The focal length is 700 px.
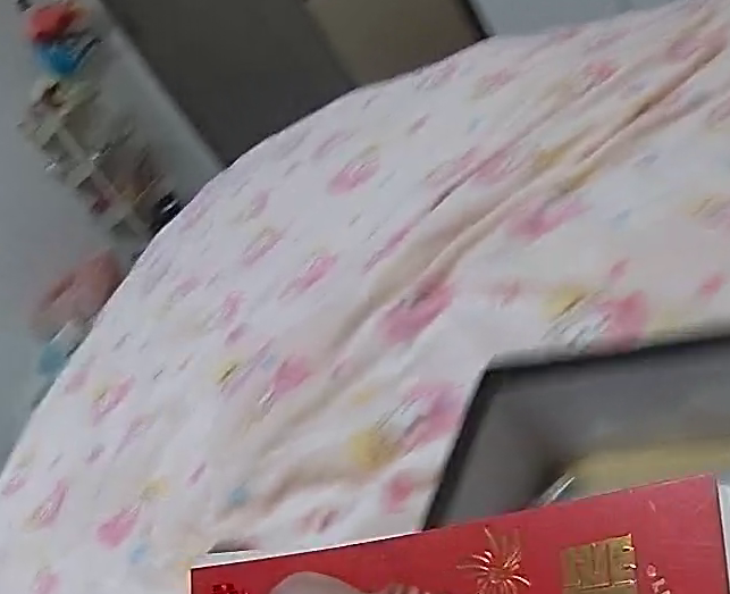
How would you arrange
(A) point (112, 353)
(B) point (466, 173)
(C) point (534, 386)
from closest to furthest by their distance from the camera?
(C) point (534, 386)
(B) point (466, 173)
(A) point (112, 353)

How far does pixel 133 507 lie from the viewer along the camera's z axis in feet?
2.280

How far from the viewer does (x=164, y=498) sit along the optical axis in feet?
2.216

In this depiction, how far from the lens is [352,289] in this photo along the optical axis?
0.727 m

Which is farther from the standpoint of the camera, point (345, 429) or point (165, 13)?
point (165, 13)

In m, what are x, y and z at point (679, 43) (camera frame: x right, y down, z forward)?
(0.382, -0.364, 0.838)

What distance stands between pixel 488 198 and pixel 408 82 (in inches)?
19.91

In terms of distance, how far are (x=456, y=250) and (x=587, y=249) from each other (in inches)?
5.94

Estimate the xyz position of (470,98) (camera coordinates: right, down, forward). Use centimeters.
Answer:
(13.5, -29.3, 99.1)

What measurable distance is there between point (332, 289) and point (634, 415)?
0.477 m

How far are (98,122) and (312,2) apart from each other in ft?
3.290

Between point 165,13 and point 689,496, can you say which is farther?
point 165,13

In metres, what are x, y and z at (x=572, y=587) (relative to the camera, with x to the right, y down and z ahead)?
(0.035, 0.049, 0.108)

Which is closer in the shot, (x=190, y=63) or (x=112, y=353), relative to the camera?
(x=112, y=353)

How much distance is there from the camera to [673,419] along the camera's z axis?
34.5 centimetres

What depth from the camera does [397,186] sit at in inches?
36.07

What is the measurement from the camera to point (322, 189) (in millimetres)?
1065

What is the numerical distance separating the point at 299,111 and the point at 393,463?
245.4 cm

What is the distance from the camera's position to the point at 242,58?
2.710 meters

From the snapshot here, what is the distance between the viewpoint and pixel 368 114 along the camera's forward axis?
1.172m

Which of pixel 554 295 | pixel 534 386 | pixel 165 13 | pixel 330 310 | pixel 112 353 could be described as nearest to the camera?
pixel 534 386

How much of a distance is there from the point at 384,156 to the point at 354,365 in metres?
0.466

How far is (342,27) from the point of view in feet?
6.835
